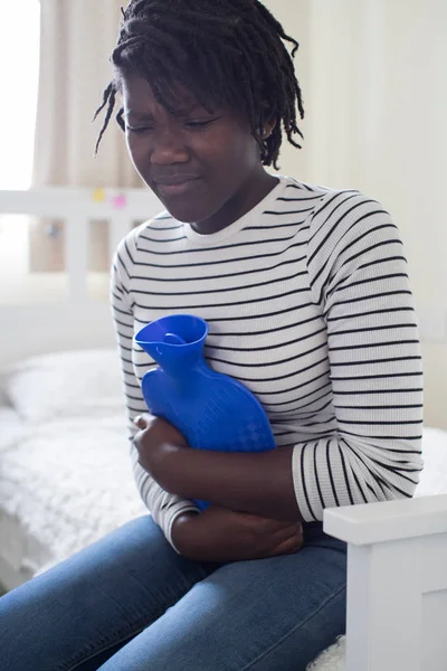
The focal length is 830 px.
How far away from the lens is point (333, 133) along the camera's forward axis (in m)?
3.04

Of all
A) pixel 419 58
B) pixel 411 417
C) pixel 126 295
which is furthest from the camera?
pixel 419 58

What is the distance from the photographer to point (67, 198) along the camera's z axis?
304 cm

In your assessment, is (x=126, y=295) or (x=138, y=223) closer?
(x=126, y=295)

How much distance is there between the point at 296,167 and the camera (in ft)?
10.5

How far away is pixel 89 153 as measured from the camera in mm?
3102

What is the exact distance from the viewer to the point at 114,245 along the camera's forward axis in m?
3.09

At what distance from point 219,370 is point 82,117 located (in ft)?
7.25

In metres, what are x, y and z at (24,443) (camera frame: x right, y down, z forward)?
(-0.56, 0.30, 2.32)

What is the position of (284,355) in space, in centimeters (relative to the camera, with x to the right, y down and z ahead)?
(7, 2, 102)

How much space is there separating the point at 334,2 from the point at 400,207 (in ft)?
2.86

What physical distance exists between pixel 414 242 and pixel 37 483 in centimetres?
138

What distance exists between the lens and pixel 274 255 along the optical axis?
1067 mm

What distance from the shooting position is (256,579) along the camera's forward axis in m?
0.94

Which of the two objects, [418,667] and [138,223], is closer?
[418,667]

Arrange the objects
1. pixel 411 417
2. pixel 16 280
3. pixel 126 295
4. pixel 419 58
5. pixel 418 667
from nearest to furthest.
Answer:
1. pixel 418 667
2. pixel 411 417
3. pixel 126 295
4. pixel 419 58
5. pixel 16 280

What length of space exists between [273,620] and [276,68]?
0.67m

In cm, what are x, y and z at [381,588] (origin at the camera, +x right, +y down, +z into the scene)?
(14, 22, 74)

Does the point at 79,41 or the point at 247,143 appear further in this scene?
the point at 79,41

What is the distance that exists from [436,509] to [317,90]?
8.50 feet

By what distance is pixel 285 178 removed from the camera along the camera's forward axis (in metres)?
1.15

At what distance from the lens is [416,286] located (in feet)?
8.55

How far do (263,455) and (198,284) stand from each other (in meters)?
0.26
